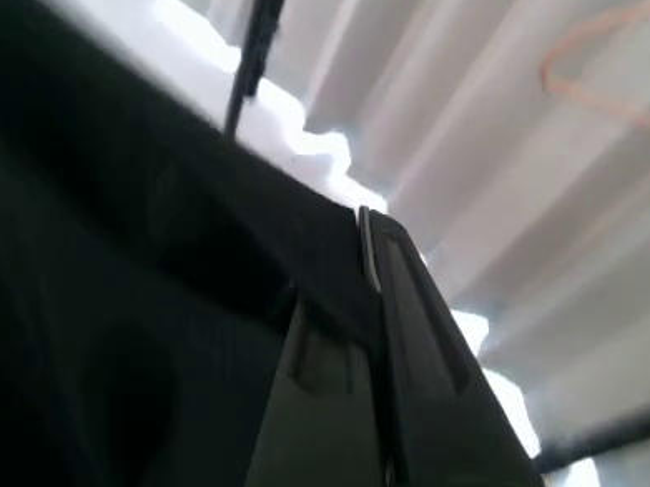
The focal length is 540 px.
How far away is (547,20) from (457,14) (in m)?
0.198

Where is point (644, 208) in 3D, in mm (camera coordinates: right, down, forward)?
(576, -63, 974)

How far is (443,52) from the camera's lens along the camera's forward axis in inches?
46.09

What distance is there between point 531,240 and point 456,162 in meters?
0.243

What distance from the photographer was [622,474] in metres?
1.214

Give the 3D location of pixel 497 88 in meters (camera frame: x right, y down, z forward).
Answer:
(0.353, -0.318, 1.103)

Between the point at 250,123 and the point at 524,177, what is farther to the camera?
the point at 250,123

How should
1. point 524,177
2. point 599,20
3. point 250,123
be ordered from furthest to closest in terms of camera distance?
1. point 250,123
2. point 524,177
3. point 599,20

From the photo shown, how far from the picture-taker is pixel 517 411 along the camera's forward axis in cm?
126.1

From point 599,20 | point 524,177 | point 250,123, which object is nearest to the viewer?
point 599,20

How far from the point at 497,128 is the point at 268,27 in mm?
572

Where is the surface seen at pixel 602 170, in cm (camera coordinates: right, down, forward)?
(51.4, -13.6, 100.0)

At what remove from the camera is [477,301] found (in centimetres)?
134.6

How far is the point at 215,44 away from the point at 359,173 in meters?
0.599

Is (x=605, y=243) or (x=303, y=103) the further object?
(x=303, y=103)

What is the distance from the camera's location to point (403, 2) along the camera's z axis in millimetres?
1202

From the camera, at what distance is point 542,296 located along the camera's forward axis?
3.957 ft

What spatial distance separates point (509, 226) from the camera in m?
1.199

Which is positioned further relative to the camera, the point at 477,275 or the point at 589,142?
the point at 477,275

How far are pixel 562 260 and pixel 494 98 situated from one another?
371 millimetres

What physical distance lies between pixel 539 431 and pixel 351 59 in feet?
3.317

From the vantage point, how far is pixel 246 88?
869 millimetres

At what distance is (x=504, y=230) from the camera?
1214 mm
